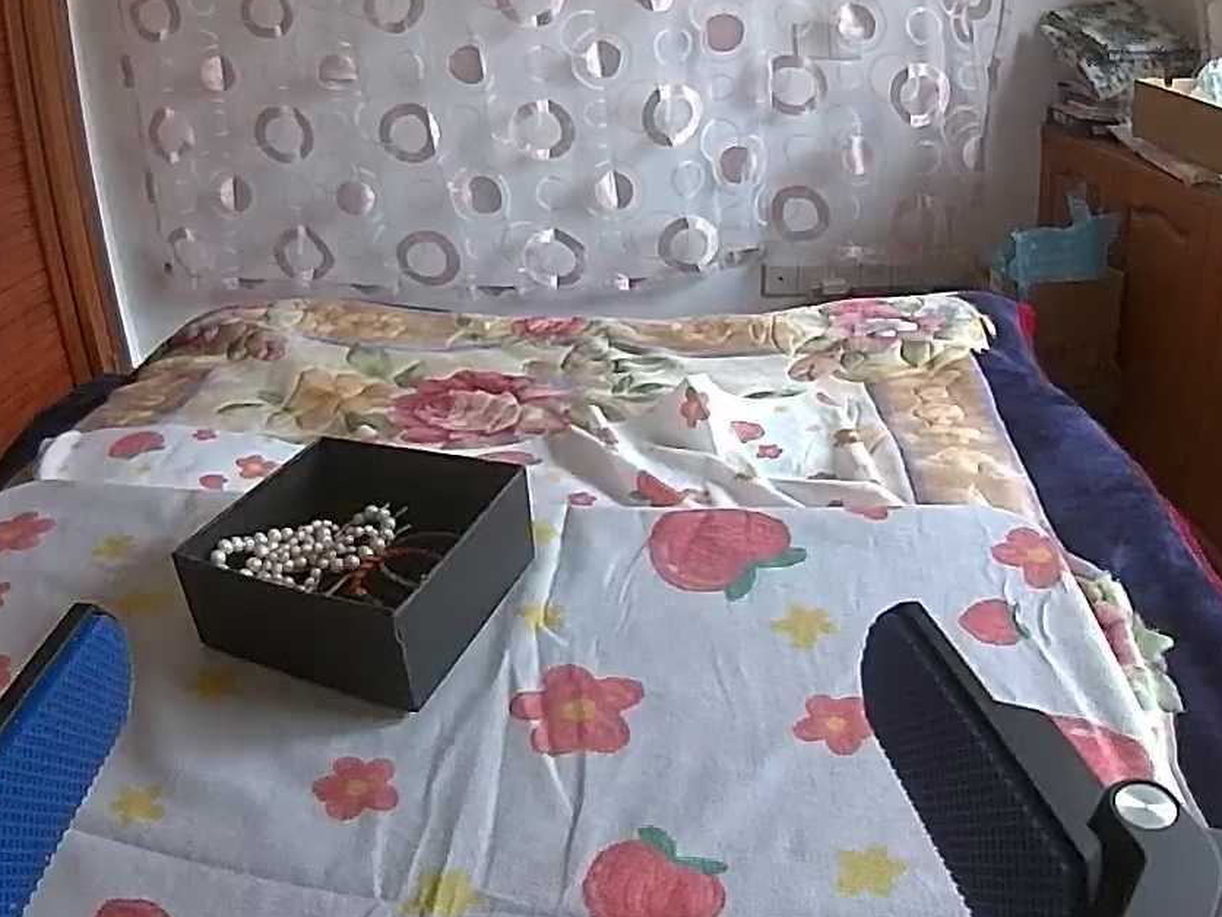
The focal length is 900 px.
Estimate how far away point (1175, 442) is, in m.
1.378
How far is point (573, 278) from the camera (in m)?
2.249
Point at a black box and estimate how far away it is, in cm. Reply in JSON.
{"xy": [383, 654], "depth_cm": 35.1}
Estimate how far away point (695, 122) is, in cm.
206.0
